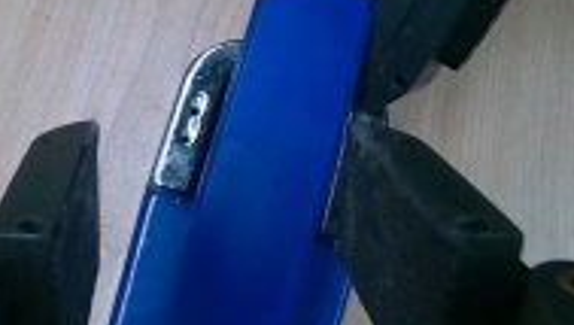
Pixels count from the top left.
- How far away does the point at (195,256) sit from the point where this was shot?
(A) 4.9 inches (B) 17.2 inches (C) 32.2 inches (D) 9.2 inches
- (A)
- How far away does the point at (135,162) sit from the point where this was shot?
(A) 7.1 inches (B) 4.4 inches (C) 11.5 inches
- (A)
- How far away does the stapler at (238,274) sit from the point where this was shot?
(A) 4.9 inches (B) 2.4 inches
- (A)
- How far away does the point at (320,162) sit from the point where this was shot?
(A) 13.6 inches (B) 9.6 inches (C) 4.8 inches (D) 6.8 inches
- (C)
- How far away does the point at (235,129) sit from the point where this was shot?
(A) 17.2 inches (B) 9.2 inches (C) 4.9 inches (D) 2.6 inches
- (C)
